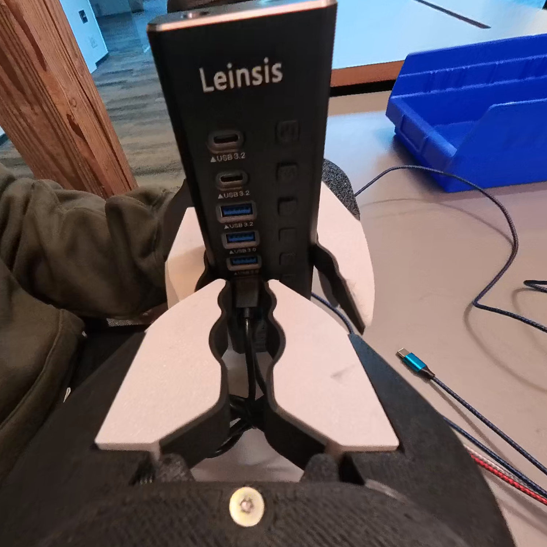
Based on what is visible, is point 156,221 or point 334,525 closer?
point 334,525

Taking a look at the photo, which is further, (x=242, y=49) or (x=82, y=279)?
(x=82, y=279)

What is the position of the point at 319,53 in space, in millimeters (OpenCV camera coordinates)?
(12, -60, 90)

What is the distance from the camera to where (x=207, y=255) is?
0.453 ft

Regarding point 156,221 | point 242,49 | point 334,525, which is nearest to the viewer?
point 334,525

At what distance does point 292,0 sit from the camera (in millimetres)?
84

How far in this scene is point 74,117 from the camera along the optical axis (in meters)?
0.639

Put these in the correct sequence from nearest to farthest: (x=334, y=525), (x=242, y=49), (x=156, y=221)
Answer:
(x=334, y=525)
(x=242, y=49)
(x=156, y=221)

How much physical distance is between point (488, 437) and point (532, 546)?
5.8 centimetres

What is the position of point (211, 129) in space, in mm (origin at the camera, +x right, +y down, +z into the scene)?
(-21, -45, 98)

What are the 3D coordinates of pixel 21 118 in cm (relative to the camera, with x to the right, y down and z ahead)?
(-54.6, -32.9, 61.9)

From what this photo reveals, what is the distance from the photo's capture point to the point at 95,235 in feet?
0.904

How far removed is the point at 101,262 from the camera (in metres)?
0.283

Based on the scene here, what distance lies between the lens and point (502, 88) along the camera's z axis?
1.693 ft

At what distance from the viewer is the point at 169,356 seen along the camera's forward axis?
0.082m

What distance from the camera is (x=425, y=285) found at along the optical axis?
1.002 feet

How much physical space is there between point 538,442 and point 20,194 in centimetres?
48.1

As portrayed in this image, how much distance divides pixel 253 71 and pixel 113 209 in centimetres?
21.6

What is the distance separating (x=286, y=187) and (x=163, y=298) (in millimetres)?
236

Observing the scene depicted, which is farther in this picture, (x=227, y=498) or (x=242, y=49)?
(x=242, y=49)

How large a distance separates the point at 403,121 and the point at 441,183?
4.80 inches

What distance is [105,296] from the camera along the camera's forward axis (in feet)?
0.953

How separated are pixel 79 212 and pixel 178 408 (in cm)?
28.2
